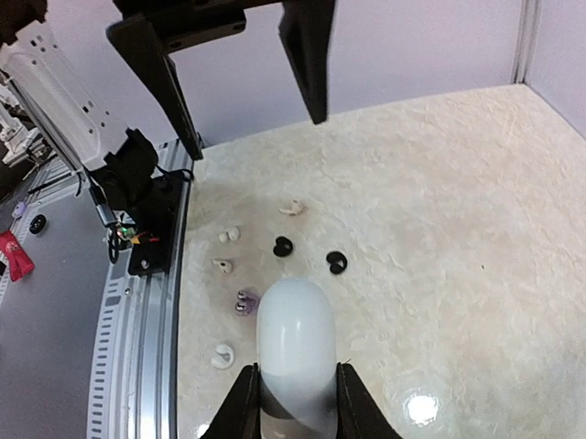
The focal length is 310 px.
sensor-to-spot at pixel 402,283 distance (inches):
12.6
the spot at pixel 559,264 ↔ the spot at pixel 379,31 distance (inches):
18.1
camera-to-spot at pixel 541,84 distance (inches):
18.8
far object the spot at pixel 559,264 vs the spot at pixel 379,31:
spot at pixel 379,31
